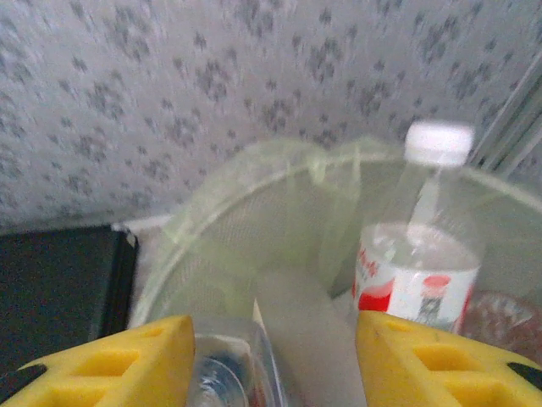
(1) I'd like the distance from the camera to the surface at (x=223, y=106). Measure in cm. No need to be exact. Number only.
Solution: 37
(2) What is the depth value of the surface at (x=85, y=153)? Measure in cm. No need to be exact. Number only.
Solution: 41
(3) Judging from the image, how far is the surface at (x=423, y=253) from the surface at (x=445, y=22)? Measure in cm. No need to be exact. Number only.
Solution: 25
(4) Check: the surface at (x=44, y=309) nearer than 20cm to camera?
Solution: No.
(5) the surface at (x=458, y=269) further from lens than the surface at (x=141, y=100)
Solution: No.
(6) Of the surface at (x=423, y=253) and the surface at (x=445, y=22), which is a longer way from the camera?
Solution: surface at (x=445, y=22)
